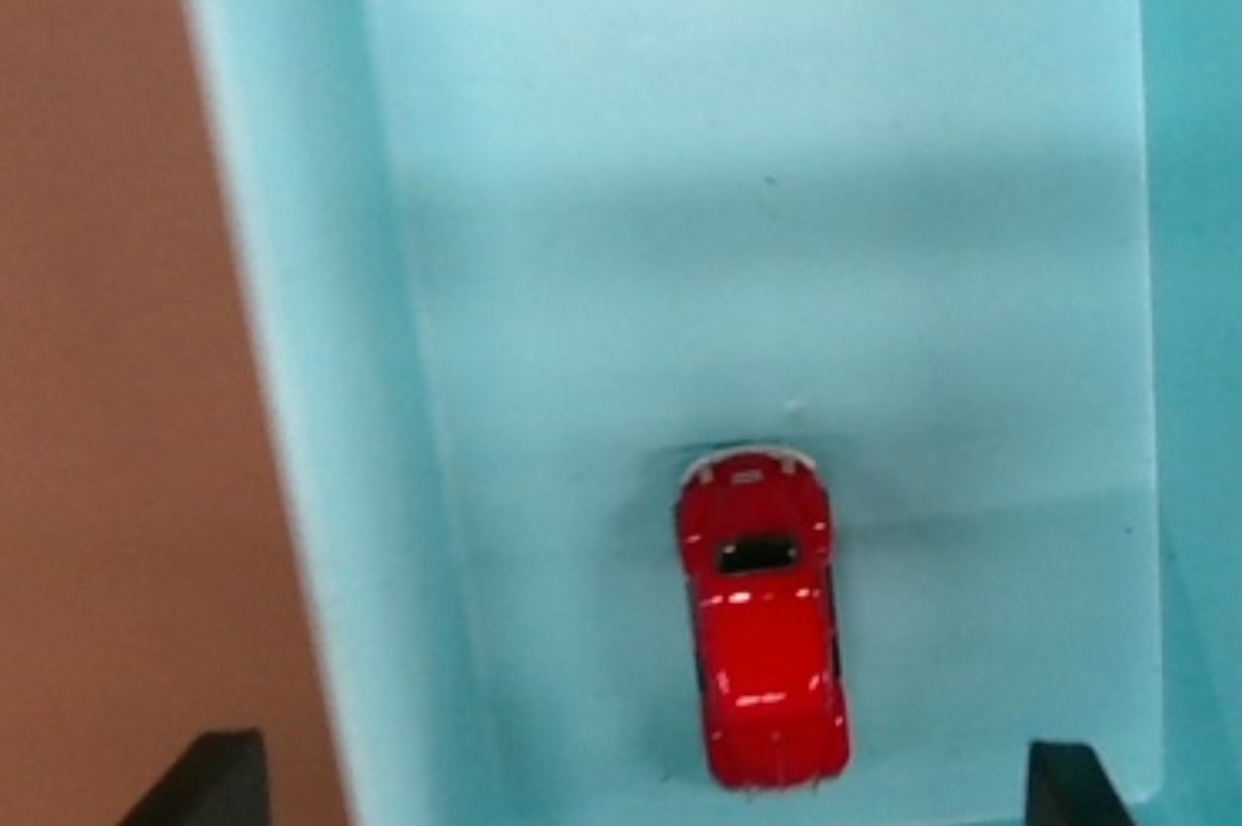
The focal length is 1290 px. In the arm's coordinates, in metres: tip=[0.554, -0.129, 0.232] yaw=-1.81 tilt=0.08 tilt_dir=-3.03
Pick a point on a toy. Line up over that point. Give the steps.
Toy: at (754, 514)
Where the gripper would land: (679, 360)
Error right in the image: about 0.021 m
Error up in the image: about -0.038 m
Image right, in the arm's axes = (cos(yaw), sin(yaw)) = (cos(-1.81), sin(-1.81)) = (-0.237, -0.972)
Image up, in the arm's axes = (-sin(yaw), cos(yaw)) = (0.972, -0.237)
Move = error right * image right + error up * image up = 0.021 * (-0.237, -0.972) + (-0.038) * (0.972, -0.237) = (-0.042, -0.011) m
Goal = tip + move = (0.554, -0.129) + (-0.042, -0.011) = (0.512, -0.140) m
Length of the move = sqrt((-0.042)^2 + (-0.011)^2) = 0.043 m
Lined up to begin with (within 0.02 m)? 0.043 >= 0.02, so no
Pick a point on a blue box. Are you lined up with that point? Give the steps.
Blue box: at (887, 134)
Where the gripper would land: (679, 360)
Error right in the image: about 0.062 m
Error up in the image: about 0.067 m
Image right, in the arm's axes = (cos(yaw), sin(yaw)) = (cos(-1.81), sin(-1.81)) = (-0.237, -0.972)
Image up, in the arm's axes = (-sin(yaw), cos(yaw)) = (0.972, -0.237)
Move = error right * image right + error up * image up = 0.062 * (-0.237, -0.972) + 0.067 * (0.972, -0.237) = (0.050, -0.076) m
Goal = tip + move = (0.554, -0.129) + (0.050, -0.076) = (0.604, -0.205) m
Length of the move = sqrt(0.050^2 + (-0.076)^2) = 0.091 m
Lined up (within 0.02 m)? 0.091 >= 0.02, so no
